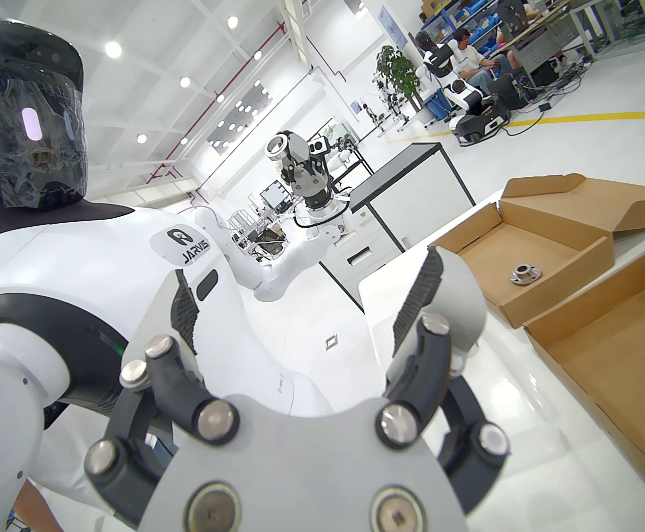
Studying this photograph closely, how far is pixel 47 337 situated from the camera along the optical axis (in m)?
0.212

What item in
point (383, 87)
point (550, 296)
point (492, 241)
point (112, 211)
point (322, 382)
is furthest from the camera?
point (383, 87)

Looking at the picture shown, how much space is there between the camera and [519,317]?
16.48 inches

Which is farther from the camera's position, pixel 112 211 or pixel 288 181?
pixel 288 181

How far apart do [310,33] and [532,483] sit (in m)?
6.633

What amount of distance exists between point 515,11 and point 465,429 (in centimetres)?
421.7

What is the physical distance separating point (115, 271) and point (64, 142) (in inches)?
7.76

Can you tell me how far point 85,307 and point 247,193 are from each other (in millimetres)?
5911

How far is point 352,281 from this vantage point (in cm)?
131.5

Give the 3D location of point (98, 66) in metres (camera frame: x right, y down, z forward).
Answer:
(-2.842, -2.573, 2.985)

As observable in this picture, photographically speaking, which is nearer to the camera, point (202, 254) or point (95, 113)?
point (202, 254)

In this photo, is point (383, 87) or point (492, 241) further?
point (383, 87)

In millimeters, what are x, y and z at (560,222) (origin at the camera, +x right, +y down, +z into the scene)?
(515, -74, 466)

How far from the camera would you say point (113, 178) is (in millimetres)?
4714

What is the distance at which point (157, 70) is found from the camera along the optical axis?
3.695 m

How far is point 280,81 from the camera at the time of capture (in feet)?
17.596

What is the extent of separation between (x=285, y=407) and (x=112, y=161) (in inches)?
237.75

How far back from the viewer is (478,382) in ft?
1.332

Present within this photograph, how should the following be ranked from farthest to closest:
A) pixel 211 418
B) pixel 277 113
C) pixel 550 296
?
pixel 277 113 → pixel 550 296 → pixel 211 418

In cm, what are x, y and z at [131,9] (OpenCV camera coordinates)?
(-222.5, -308.9, 269.8)

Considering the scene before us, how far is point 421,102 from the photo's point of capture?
13.323 ft

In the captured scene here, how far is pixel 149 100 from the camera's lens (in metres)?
4.127

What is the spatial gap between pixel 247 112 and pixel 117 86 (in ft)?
8.784
